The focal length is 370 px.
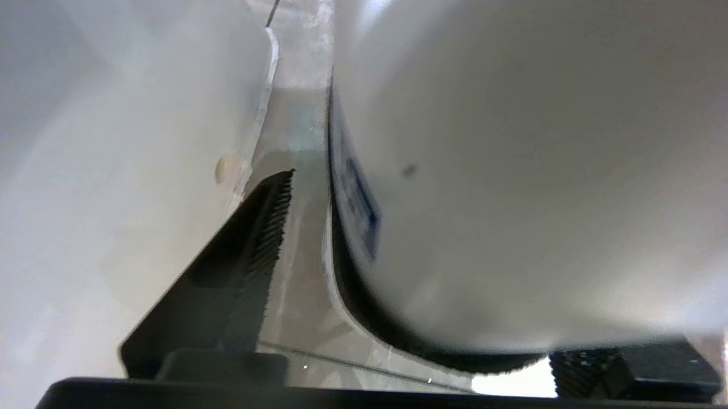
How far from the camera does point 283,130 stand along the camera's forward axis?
0.941 feet

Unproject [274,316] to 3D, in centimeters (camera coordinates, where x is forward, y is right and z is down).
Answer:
(22.8, -5.6, 7.1)

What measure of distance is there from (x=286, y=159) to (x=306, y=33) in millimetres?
115

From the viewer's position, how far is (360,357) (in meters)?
0.225

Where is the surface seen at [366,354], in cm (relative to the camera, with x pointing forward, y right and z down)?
(22.6, 0.1, 9.5)

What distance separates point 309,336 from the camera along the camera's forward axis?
225 millimetres

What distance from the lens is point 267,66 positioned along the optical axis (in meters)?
0.299

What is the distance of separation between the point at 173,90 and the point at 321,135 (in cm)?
11.4

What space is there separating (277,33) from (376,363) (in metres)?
0.270

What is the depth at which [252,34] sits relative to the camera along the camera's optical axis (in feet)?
0.892

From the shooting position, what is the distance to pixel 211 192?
0.777 ft

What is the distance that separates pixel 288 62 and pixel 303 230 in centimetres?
14.8

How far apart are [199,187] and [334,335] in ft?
0.405

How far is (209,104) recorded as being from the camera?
0.227 metres

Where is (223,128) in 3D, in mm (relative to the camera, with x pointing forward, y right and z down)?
(245, -94, -49)

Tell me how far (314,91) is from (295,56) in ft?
0.116

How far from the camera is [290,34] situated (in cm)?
31.1

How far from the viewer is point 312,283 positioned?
233 mm
